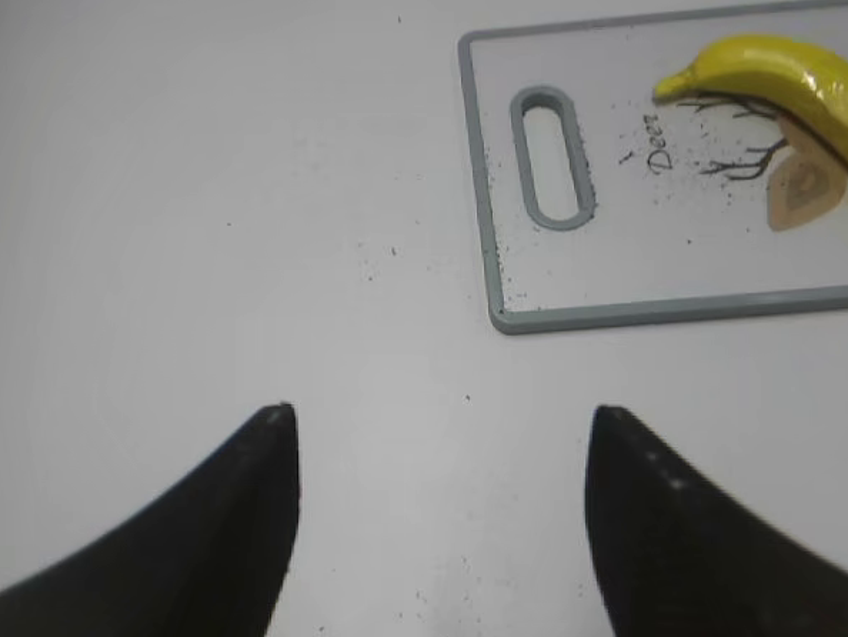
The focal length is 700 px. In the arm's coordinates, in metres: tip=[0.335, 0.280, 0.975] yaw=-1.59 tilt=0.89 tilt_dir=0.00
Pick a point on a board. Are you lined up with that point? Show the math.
Board: pixel (643, 307)
Going straight down, the gripper lands at: (441, 603)
Gap right in the image: about 0.105 m
Gap up in the image: about 0.141 m
Image right, in the arm's axes = (cos(yaw), sin(yaw)) = (cos(-1.59), sin(-1.59)) = (-0.019, -1.000)
Image up, in the arm's axes = (-sin(yaw), cos(yaw)) = (1.000, -0.019)
Move = gap right * image right + gap up * image up = 0.105 * (-0.019, -1.000) + 0.141 * (1.000, -0.019) = (0.139, -0.108) m
Goal = tip + move = (0.335, 0.280) + (0.139, -0.108) = (0.474, 0.172) m
Distance to move = sqrt(0.139^2 + (-0.108)^2) = 0.176 m
Lined up (within 0.02 m)? 0.176 >= 0.02, so no
